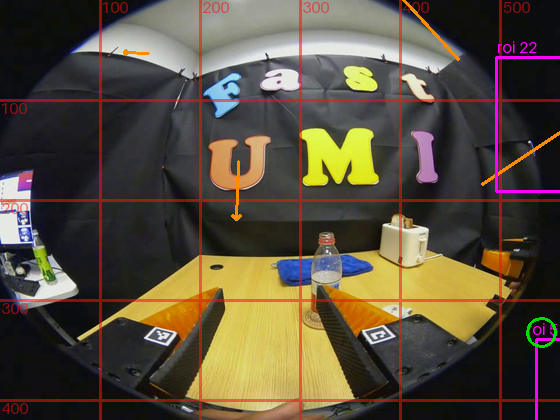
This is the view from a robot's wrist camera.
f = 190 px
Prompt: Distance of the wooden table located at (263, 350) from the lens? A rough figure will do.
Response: The wooden table located at (263, 350) sits about 9 inches away.

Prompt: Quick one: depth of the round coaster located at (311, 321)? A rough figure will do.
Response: 13 inches or so.

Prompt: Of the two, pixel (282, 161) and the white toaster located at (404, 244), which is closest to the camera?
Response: The white toaster located at (404, 244) sits closer.

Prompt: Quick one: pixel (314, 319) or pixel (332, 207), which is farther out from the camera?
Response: Pixel (332, 207) is the more distant one.

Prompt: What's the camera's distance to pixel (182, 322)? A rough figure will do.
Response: 3 inches or so.

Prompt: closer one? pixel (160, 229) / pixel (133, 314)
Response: pixel (133, 314)

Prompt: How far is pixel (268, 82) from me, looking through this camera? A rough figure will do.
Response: It's roughly 32 inches from the lens.

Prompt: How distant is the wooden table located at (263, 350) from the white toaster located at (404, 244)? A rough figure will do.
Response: Somewhere around 24 inches.

